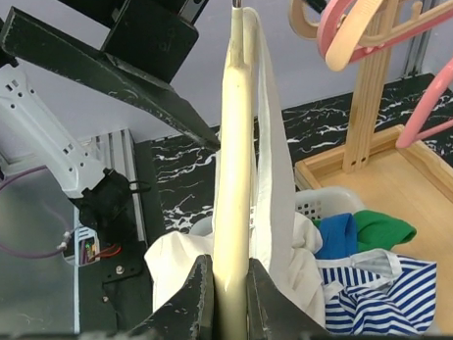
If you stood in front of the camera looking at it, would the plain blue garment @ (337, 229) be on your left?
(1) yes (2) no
1
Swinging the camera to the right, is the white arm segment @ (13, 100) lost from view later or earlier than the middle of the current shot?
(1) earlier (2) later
1
